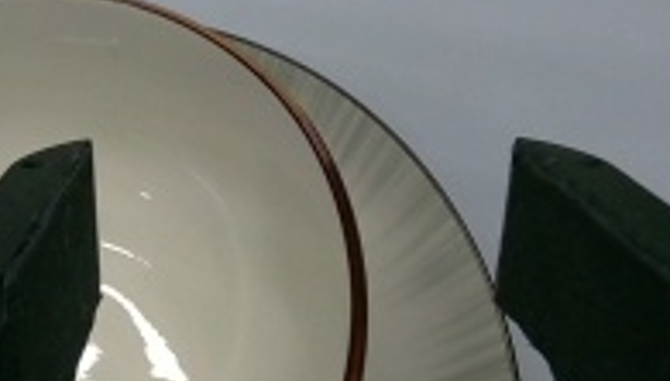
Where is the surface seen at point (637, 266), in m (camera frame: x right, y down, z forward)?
(0.030, 0.008, 0.081)

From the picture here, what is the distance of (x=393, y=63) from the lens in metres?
0.218

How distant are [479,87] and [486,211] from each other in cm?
3.9

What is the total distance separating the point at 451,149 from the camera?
0.206 m

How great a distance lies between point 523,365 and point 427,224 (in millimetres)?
43

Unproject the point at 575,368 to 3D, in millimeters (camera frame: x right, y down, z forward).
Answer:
(28, 21, 95)

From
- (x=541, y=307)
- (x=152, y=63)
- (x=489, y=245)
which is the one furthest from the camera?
(x=489, y=245)

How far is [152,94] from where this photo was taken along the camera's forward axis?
0.139m

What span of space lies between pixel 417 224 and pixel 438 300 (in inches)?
0.65

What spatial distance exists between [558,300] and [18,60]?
100 mm

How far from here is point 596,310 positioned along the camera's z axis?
8.9cm

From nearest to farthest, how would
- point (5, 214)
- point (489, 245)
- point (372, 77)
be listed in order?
point (5, 214), point (489, 245), point (372, 77)

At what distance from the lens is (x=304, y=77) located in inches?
7.03

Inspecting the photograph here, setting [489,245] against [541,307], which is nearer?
[541,307]

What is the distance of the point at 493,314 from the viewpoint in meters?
0.154

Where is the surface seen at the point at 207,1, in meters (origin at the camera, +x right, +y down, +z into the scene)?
(-0.039, -0.058, 0.224)

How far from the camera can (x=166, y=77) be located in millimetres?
135

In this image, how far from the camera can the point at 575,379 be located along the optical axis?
0.095 metres

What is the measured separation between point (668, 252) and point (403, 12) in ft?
0.526

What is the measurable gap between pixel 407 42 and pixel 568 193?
5.36 inches

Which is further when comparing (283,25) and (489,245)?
(283,25)

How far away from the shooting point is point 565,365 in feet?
0.318

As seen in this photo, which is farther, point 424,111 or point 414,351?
point 424,111
